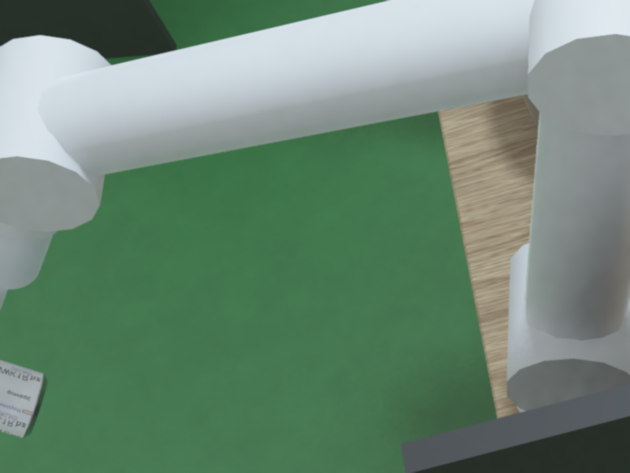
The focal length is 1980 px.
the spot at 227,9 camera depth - 2.96 metres
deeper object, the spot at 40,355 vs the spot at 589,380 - The spot at 40,355
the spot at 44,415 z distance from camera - 2.67 metres
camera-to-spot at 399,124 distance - 2.74 metres
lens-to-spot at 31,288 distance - 2.80 metres
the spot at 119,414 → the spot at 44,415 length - 0.11 metres
